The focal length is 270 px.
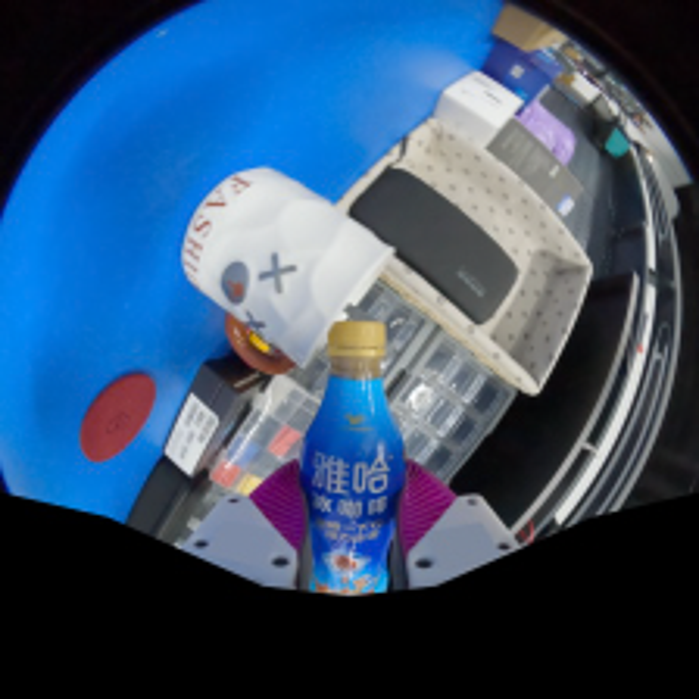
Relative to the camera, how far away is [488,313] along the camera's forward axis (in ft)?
0.956

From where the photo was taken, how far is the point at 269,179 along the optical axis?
11.1 centimetres

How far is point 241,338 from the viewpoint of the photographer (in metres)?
0.179

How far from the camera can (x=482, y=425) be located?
39.2 centimetres

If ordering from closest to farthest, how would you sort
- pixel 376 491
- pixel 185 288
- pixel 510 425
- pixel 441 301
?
pixel 376 491 → pixel 185 288 → pixel 441 301 → pixel 510 425

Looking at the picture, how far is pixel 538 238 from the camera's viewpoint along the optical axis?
35.0 centimetres

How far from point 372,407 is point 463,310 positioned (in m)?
0.226

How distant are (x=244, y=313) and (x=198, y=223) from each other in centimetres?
5.1

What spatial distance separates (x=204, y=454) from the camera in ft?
0.851

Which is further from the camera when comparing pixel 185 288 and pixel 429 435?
pixel 429 435

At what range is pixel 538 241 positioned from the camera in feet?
1.166

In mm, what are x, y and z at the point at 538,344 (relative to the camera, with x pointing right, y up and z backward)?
(279, 5, -337)

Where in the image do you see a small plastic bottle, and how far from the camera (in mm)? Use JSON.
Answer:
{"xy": [354, 469], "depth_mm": 102}

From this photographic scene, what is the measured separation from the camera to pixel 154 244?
0.291 ft

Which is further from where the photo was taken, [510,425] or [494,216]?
[510,425]

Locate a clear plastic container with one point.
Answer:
[444, 391]

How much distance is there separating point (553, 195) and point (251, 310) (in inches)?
20.59

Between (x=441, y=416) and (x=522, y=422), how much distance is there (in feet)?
0.567

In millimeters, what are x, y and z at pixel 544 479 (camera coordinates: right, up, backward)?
(273, -185, -275)
